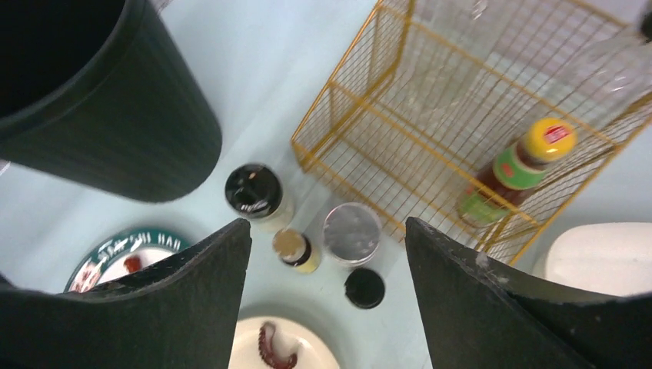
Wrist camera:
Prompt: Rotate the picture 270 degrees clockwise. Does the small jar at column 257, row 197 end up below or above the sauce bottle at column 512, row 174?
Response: below

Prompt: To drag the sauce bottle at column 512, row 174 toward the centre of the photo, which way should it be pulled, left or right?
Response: left

